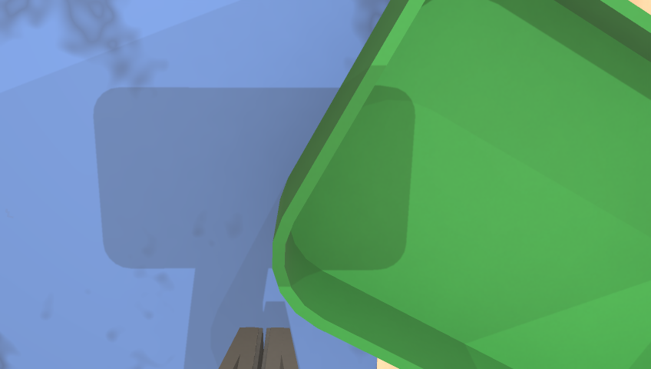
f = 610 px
Q: If the gripper moves 0.4 inches in the direction it points, is it still short of the tray seen at x=481, y=190, or not? Reply YES or NO.
A: YES
Q: Please identify which of the spot at x=0, y=8 and the spot at x=109, y=293 is closest to the gripper fingertips.
A: The spot at x=109, y=293
Q: Which way should you move, and how far in each direction, so you point directly at the spot at x=544, y=261? Give it in inches.
A: Right 2.2 inches, up 0.0 inches
Q: Teleop question: on the wrist feed, do I drive up or down to aim at the tray seen at x=481, y=190?
A: Up
Q: how far is the tray seen at x=481, y=190 off the gripper centerline, left or right? Give it in inches.
A: Right 1.6 inches
Q: gripper pushed 0.4 inches where it points... still short of the spot at x=544, y=261? Reply YES or NO.
A: YES
